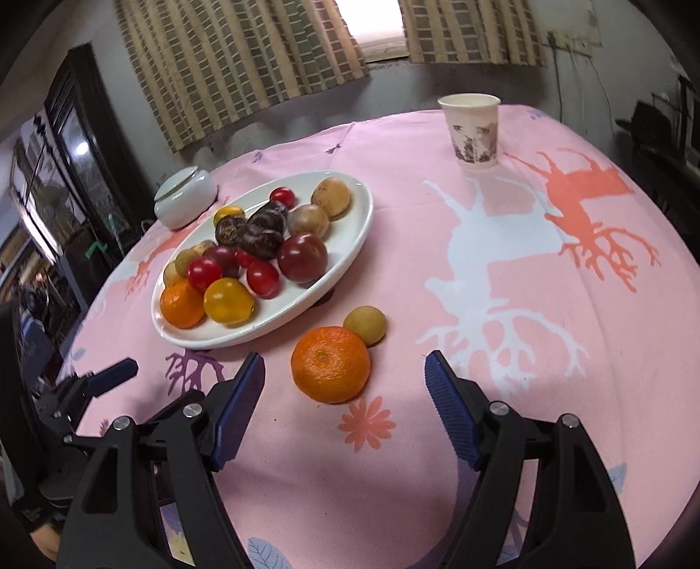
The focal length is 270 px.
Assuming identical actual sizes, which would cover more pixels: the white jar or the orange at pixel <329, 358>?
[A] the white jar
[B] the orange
[B]

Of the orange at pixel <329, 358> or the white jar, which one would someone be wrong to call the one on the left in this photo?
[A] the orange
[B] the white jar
[A]

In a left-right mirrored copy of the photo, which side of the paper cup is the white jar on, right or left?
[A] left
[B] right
[B]

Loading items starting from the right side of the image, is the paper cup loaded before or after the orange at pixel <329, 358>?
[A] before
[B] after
[A]

